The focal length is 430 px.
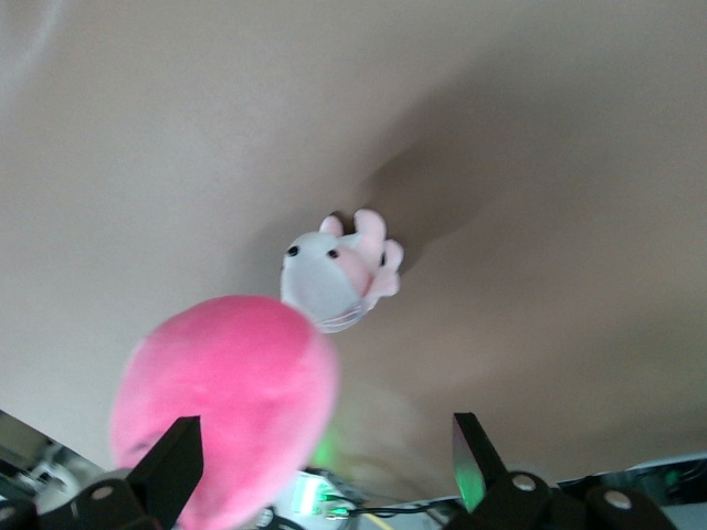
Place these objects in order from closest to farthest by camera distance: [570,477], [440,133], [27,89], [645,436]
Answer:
1. [440,133]
2. [27,89]
3. [645,436]
4. [570,477]

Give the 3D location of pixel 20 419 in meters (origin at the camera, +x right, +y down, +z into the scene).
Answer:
(-0.984, 0.447, 1.242)

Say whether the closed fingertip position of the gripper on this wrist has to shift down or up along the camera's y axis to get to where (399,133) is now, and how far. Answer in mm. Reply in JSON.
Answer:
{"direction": "up", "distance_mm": 211}

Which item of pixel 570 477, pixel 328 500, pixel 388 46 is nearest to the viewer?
pixel 388 46

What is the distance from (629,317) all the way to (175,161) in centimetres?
64.0

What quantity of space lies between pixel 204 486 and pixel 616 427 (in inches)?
28.29

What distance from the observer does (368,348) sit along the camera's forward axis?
28.02 inches

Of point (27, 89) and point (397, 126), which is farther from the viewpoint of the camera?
point (27, 89)

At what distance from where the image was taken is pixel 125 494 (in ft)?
0.338

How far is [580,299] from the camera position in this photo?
1.841ft

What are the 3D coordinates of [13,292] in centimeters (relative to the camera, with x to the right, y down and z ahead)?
(-68.6, 5.1, 84.8)

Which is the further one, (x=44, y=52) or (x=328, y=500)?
(x=328, y=500)

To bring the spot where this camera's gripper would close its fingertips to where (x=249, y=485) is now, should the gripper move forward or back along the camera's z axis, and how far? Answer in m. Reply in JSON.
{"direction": "forward", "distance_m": 0.050}

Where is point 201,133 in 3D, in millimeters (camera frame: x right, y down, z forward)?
(-195, -169, 538)

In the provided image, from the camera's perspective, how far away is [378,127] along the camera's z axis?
48.3cm

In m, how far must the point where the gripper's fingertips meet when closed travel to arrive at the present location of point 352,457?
0.856

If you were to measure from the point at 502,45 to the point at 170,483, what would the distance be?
1.446ft

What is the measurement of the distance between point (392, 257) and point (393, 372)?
0.266 m

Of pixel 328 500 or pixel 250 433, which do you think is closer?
pixel 250 433

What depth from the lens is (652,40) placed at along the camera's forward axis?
1.242 ft

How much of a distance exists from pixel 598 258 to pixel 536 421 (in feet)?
1.137

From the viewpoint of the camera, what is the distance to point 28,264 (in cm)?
78.4

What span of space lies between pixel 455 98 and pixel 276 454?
38.2cm

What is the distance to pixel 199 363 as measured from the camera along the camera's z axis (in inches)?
9.44

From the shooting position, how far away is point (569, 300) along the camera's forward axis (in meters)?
0.566

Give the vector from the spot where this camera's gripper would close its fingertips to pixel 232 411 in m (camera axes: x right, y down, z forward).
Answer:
(-0.055, 0.017, 0.063)

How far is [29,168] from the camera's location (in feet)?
2.099
